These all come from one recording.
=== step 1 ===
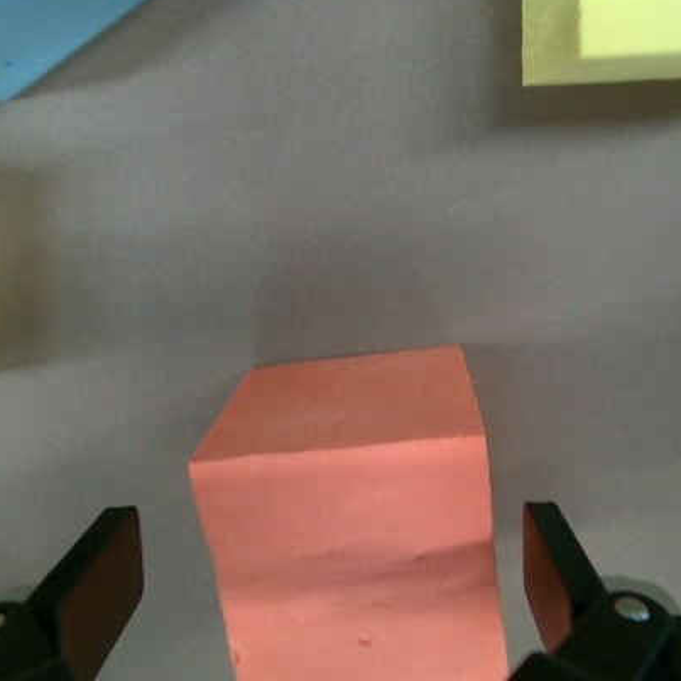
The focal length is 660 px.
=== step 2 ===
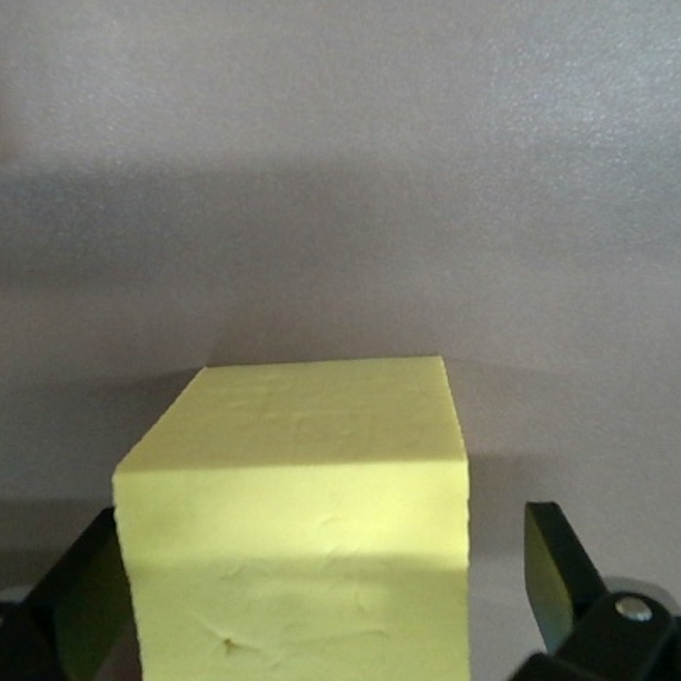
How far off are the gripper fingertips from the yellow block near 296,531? 0.056 meters.
